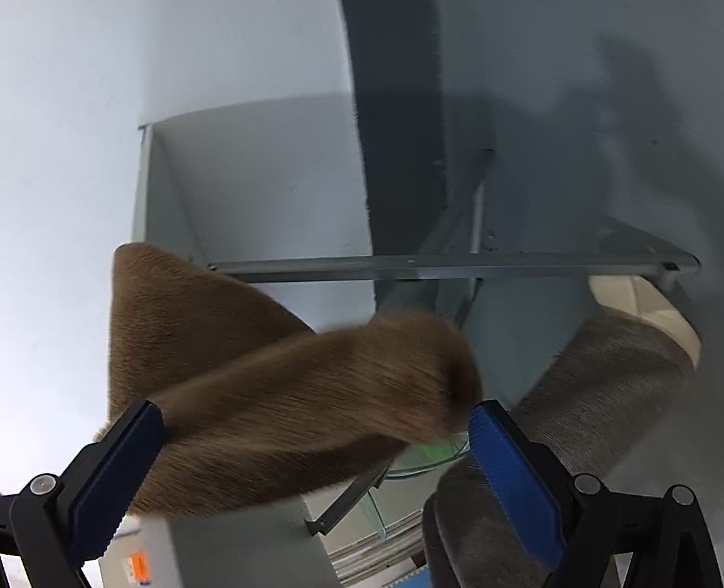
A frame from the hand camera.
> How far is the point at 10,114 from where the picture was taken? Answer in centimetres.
40.8 centimetres
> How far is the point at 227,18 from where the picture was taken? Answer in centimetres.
51.7 centimetres
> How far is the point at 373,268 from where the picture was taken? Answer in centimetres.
49.2 centimetres
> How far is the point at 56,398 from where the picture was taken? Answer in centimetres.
72.4 centimetres
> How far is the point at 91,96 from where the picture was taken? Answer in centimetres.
48.2 centimetres
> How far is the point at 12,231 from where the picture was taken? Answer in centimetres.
50.8 centimetres
